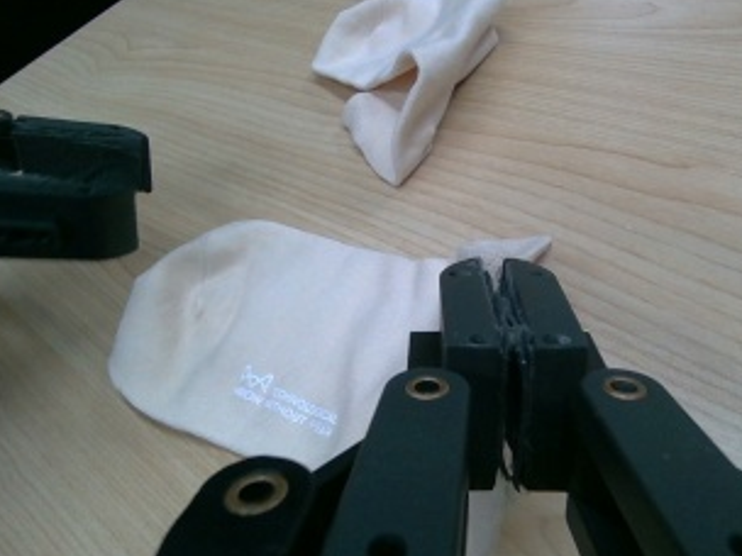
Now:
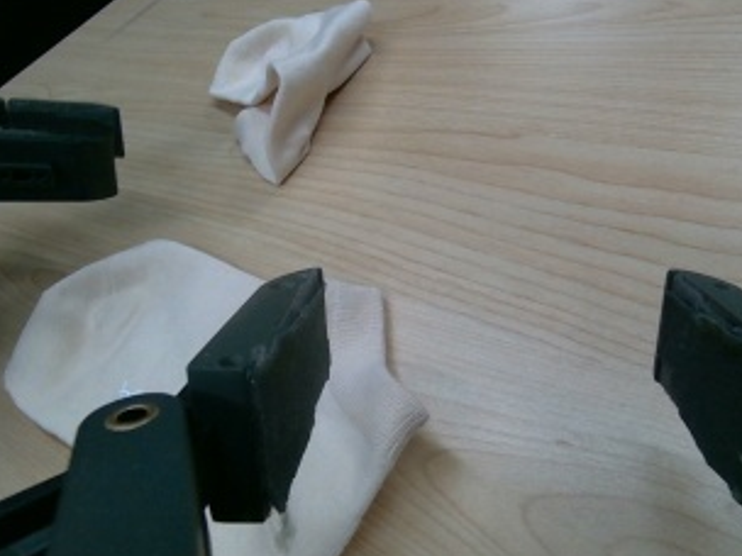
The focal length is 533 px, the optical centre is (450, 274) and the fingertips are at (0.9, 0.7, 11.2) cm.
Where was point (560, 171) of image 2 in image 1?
out of view
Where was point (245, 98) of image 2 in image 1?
[357, 80]
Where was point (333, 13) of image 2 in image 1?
out of view
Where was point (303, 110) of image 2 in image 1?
[432, 105]
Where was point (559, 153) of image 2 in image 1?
[740, 194]
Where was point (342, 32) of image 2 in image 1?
[479, 20]
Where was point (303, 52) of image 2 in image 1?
[439, 38]
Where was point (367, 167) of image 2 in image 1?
[501, 178]
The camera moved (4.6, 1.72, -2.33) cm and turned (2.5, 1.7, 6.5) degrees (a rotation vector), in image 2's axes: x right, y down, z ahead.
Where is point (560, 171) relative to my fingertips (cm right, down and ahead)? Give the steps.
Same point in image 1: out of view, so can't triangulate
Estimated depth ≈ 19.6 cm
Right of the camera = (x - centre x) × depth / focal length = (560 - 450) × 19.6 / 533 = 4.0 cm
Down from the camera = (y - centre y) × depth / focal length = (171 - 274) × 19.6 / 533 = -3.8 cm
From the fingertips = (right, down, depth) - fingertips = (4.0, -3.8, 19.6) - (0.9, 0.7, 11.2) = (3.1, -4.5, 8.4) cm
Between the fingers? no
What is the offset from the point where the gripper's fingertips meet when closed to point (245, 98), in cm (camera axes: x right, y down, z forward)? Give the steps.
Same point in image 1: (357, 80)
Lens distortion: small
With the camera's turn undone = (357, 80) rotated by (-2.5, -1.7, -6.5) degrees = (322, 117)
Parallax in x = 322 - 245 = 77 px
Pixels from centre = 322 - 450 = -128 px
Depth = (focal length × move right - pixels from centre × move ahead) / parallax = (533 × 4.6 - (-128) × (-2.33)) / 77 = (2451.8 - 298.24) / 77 = 2153.56 / 77 = 28.0 cm
Right of the camera = (x - centre x) × depth / focal length = (245 - 450) × 28.0 / 533 = -10.8 cm
Down from the camera = (y - centre y) × depth / focal length = (98 - 274) × 28.0 / 533 = -9.2 cm
From the fingertips = (right, down, depth) - fingertips = (-10.8, -9.2, 28.0) - (0.9, 0.7, 11.2) = (-11.7, -9.9, 16.8) cm
Between the fingers? no
